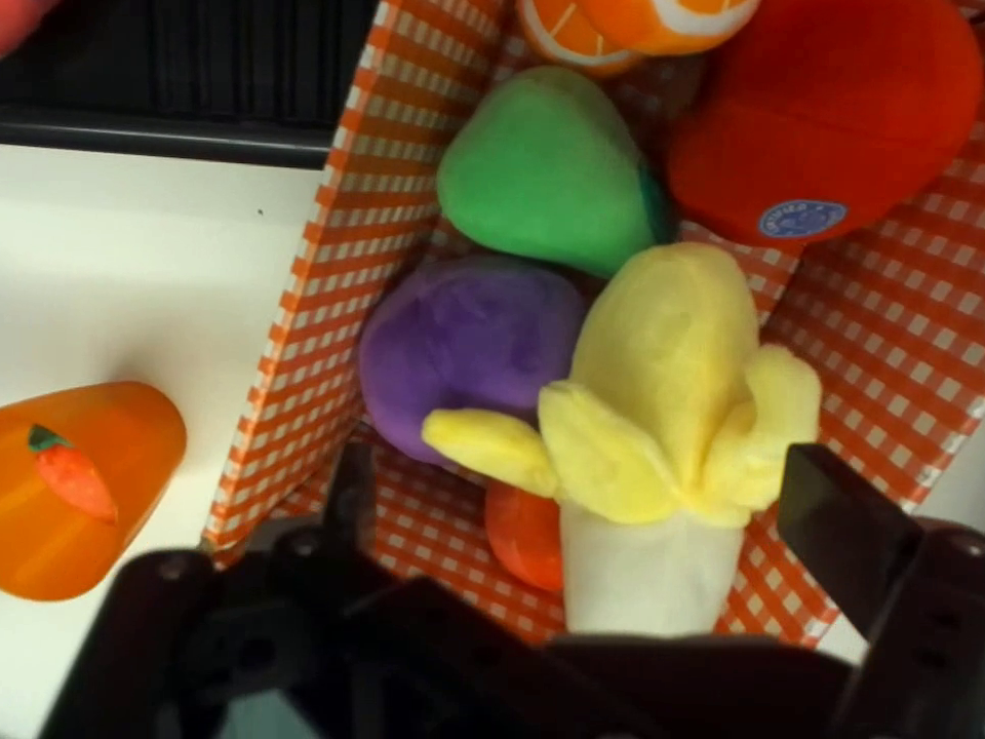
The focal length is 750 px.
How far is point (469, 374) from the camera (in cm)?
24.3
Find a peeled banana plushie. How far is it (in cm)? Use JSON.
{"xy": [673, 370], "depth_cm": 20.1}
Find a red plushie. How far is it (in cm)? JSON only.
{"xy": [836, 114], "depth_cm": 18.8}
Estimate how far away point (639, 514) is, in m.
0.199
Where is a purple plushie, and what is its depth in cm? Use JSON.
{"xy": [467, 354], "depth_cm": 24.2}
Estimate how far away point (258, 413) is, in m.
0.229
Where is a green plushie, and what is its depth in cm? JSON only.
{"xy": [549, 185], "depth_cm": 22.2}
